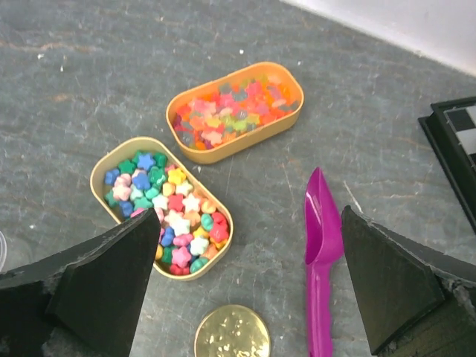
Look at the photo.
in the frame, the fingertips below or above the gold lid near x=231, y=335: above
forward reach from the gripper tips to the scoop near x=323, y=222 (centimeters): 10.8
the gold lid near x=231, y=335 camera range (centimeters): 35.2
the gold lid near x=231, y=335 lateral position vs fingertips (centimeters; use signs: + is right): -2.2
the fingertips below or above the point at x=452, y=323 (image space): above
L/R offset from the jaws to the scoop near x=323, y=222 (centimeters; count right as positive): +8.0
